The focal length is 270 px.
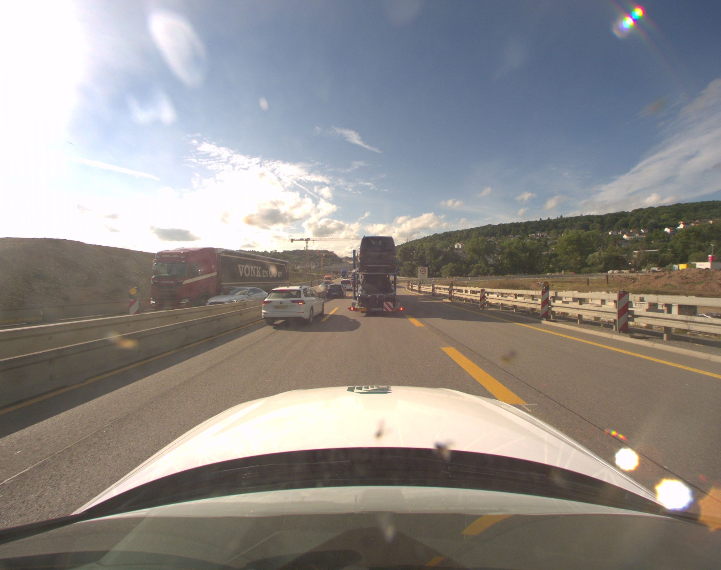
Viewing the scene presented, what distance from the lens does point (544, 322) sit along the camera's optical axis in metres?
10.0

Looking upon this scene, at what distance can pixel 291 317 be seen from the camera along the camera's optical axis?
9.12 m

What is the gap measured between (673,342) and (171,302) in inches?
849

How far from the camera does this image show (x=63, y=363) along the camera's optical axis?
4.16 metres

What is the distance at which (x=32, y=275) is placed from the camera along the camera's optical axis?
16493 mm

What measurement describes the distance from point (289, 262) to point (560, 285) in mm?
66587

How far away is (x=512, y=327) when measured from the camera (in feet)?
29.8

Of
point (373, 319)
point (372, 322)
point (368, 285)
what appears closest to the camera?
point (372, 322)

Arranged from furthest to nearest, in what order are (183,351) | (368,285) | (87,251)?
(87,251) → (368,285) → (183,351)

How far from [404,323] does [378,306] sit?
157 inches

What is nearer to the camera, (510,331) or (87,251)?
(510,331)

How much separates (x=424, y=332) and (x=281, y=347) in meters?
4.28

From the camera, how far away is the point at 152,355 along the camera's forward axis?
19.0 feet

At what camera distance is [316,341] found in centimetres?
717

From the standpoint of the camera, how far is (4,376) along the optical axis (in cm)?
350

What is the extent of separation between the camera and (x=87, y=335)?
228 inches

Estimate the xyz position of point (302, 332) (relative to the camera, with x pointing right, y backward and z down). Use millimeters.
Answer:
(-2040, -8683, 1549)

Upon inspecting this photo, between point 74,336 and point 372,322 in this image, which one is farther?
point 372,322

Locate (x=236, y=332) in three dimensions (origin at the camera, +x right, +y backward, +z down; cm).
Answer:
(-424, -883, 158)

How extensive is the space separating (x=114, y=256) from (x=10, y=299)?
12.1 meters

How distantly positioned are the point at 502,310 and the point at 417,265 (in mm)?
22019

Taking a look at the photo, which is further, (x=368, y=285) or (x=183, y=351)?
(x=368, y=285)

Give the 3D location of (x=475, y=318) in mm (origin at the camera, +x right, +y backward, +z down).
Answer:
(4644, -11394, 1477)
